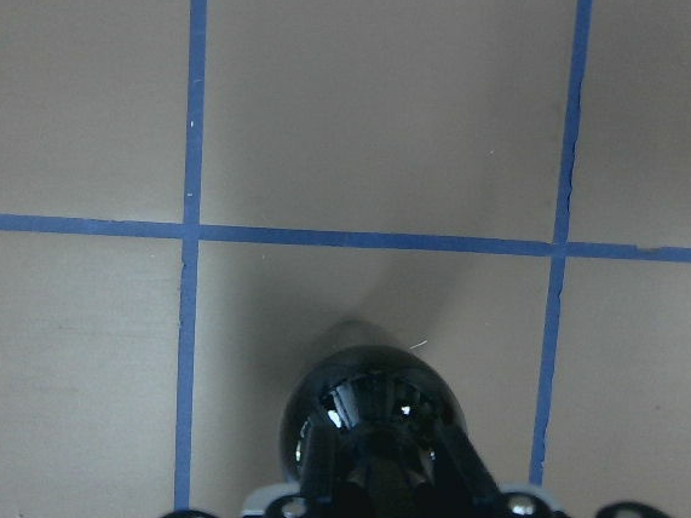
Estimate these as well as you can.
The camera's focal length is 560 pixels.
Measured from the camera, the farther of the surface at (x=519, y=318) and the surface at (x=328, y=481) is the surface at (x=519, y=318).
From where the picture was taken, the surface at (x=435, y=21) is about 35.0 centimeters away.
Along the camera's viewing axis, the surface at (x=451, y=84) is 35.5 centimeters out.
The surface at (x=13, y=517) and the surface at (x=328, y=481) are 33.7 centimeters apart.
Straight-line distance, the surface at (x=519, y=318) to the surface at (x=451, y=84): 16.1 centimeters.
The distance between the camera and the surface at (x=27, y=344) comes out to 35.3 centimeters.
A straight line from the surface at (x=27, y=344) to the surface at (x=435, y=21) would be 32.8 centimeters long.
